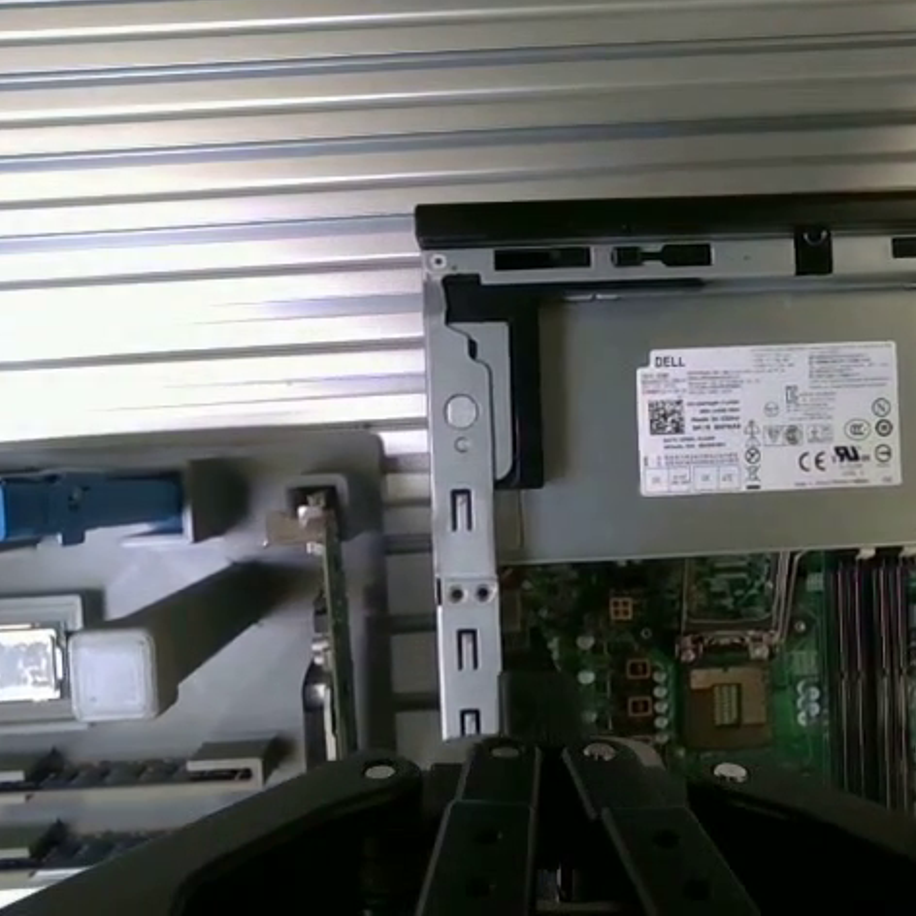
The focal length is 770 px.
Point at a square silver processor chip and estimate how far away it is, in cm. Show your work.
Position in the image: (26, 654)
Edges: (26, 625), (26, 701)
Size in the image = 701 - 625 = 76 px
True size ≈ 3.6 cm
Distance = focal length × true size / size in the image = 770 × 3.6 / 76 = 36.5 cm
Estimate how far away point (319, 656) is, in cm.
31.1
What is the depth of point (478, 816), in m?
0.093
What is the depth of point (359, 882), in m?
0.102
